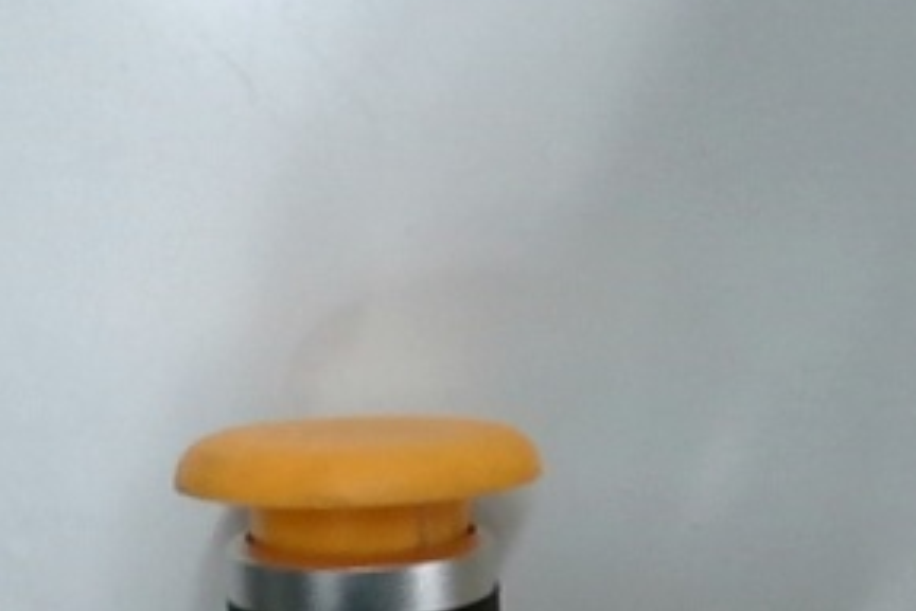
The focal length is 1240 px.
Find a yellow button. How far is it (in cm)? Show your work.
Location: (373, 485)
Edge pixels: (196, 496), (520, 484)
Size in the image = √((520 - 196)² + (496 - 484)²) = 324 px
Physical size ≈ 3.7 cm
Depth = focal length · physical size / size in the image = 1240 · 3.7 / 324 = 14.2 cm
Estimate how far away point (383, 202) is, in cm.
20.1
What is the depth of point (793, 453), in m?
0.210
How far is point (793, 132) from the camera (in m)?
0.199
